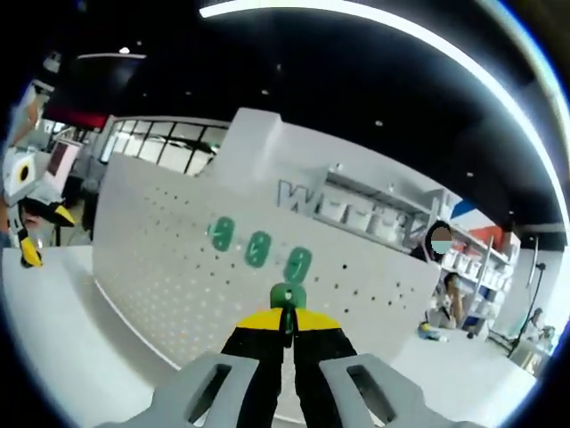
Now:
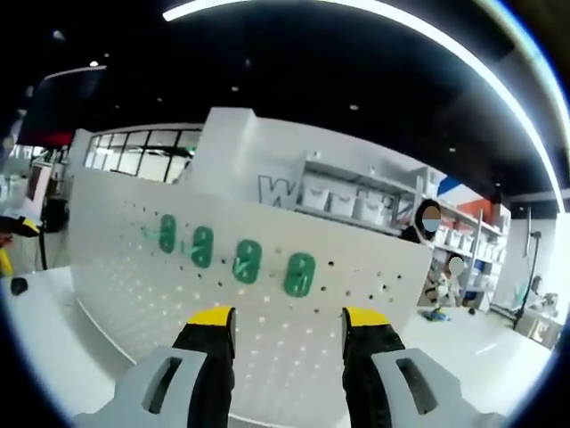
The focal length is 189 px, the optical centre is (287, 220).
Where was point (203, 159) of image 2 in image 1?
[226, 157]
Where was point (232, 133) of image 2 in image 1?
[258, 135]
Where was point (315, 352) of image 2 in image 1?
hidden
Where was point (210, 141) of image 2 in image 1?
[235, 140]
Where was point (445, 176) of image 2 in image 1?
[461, 199]
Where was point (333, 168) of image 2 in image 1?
[353, 181]
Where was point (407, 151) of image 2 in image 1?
[427, 171]
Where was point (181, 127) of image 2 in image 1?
[207, 123]
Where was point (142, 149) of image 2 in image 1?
[165, 139]
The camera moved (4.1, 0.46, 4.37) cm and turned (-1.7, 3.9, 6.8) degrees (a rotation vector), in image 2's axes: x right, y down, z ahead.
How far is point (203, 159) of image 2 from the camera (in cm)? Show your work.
In image 1: (226, 157)
Lens distortion: too large to triangulate
Depth ≈ 248.5 cm
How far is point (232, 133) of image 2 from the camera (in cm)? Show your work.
In image 1: (258, 135)
Lens distortion: too large to triangulate
Depth ≈ 247.7 cm
